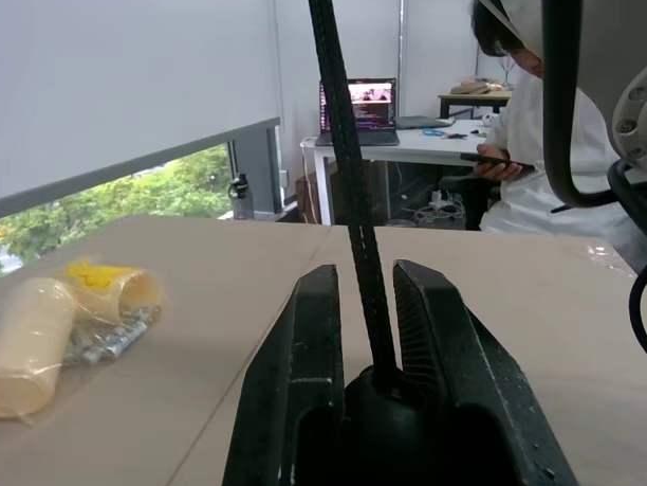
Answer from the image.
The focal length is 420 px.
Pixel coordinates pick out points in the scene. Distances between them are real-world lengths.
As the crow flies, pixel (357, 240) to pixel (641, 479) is 29 centimeters.
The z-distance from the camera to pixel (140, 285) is 44 centimeters.
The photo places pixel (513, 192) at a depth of 101 centimeters.
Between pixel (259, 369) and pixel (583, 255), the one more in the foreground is pixel (259, 369).
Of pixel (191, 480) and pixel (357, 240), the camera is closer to pixel (357, 240).
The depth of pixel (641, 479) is 25 centimeters.
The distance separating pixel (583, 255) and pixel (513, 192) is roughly 49 centimeters.
